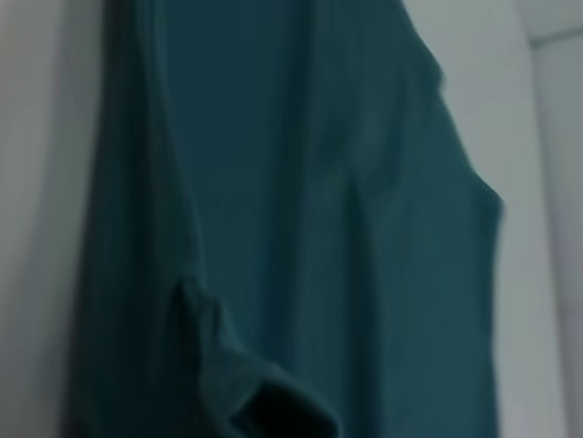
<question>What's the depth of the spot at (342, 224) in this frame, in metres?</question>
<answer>About 0.489 metres</answer>
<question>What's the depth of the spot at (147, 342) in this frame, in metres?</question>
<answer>About 0.275 metres</answer>
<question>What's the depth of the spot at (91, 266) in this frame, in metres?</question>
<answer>About 0.281 metres</answer>
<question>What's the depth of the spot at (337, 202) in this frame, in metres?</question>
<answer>About 0.488 metres</answer>
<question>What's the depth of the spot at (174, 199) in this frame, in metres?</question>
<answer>About 0.303 metres</answer>
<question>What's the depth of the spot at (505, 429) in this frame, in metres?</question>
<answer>About 0.748 metres</answer>
